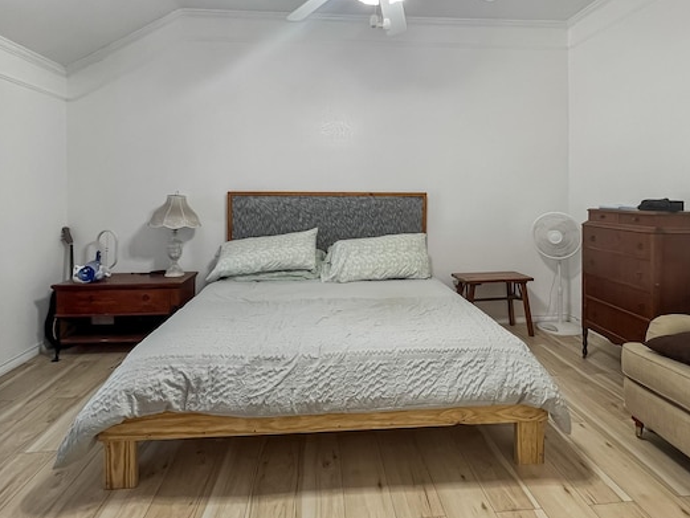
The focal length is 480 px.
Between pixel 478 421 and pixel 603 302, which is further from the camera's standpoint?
pixel 603 302

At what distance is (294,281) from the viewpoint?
350cm

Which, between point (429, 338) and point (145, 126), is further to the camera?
point (145, 126)

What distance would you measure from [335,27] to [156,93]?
1.61m

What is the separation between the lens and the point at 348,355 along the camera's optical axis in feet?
6.55

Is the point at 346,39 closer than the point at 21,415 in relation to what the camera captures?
No

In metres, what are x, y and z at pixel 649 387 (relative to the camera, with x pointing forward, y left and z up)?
(2.13, -1.37, -0.57)

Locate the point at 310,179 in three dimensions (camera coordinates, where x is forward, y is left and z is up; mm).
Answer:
(4088, 295, 688)

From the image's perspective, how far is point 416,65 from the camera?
4099 millimetres

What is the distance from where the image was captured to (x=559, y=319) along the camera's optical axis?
4344mm

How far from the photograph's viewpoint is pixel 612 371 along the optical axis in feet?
10.5

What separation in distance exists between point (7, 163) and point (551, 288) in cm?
442

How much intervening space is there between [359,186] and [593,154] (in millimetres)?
1985

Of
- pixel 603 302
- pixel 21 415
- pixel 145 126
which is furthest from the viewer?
pixel 145 126

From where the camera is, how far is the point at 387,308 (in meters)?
2.66

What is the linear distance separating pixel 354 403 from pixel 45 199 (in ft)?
10.2

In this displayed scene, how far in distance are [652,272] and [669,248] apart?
162mm

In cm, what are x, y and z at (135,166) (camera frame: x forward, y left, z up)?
(400, 175, 78)

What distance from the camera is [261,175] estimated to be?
13.3ft

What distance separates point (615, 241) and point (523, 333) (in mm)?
1272

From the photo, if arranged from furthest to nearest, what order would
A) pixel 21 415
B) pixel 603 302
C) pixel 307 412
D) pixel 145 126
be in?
pixel 145 126
pixel 603 302
pixel 21 415
pixel 307 412

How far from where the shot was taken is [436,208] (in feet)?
13.8

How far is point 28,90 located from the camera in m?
3.43
